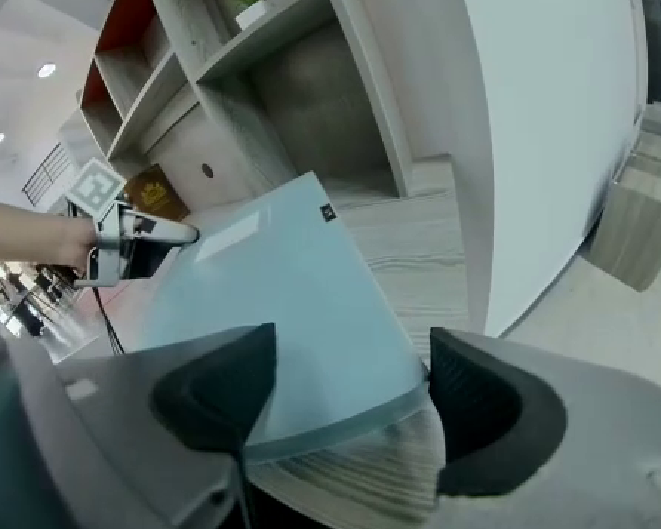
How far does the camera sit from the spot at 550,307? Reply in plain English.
Close to 63.8 centimeters.
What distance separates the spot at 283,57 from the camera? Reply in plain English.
Estimated at 28.2 centimeters.
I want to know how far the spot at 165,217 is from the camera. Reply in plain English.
Maybe 68.4 centimeters.
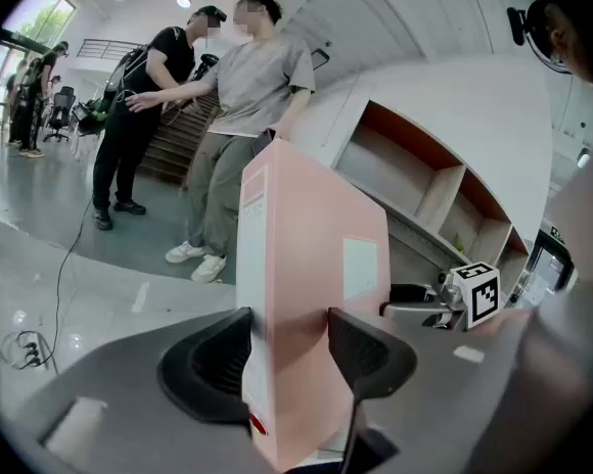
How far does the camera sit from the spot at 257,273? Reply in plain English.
Close to 8.6 centimeters.
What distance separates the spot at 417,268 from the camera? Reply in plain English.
Estimated at 46.1 centimeters.
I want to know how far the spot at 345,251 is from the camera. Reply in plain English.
Maybe 11.1 centimeters.
